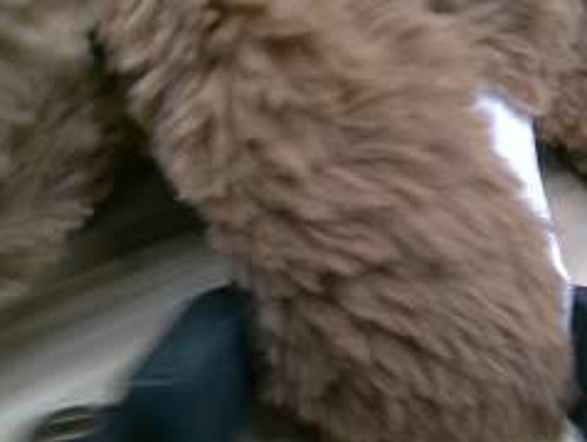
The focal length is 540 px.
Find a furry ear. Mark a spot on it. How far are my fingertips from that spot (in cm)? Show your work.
Where the fingertips would meet: pixel (408, 327), depth ≈ 11.2 cm
Furry ear: pixel (304, 100), depth ≈ 7.4 cm
Forward = object depth - fingertip depth = 7.4 - 11.2 = -3.8 cm
Right of the fingertips ≈ -1.8 cm
Down from the fingertips ≈ -3.4 cm
Total distance = sqrt(forward^2 + right^2 + down^2) = sqrt((-3.8)^2 + (-1.8)^2 + (-3.4)^2) = 5.4 cm
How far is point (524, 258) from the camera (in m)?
0.08
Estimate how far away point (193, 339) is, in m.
0.08
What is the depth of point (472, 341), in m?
0.08
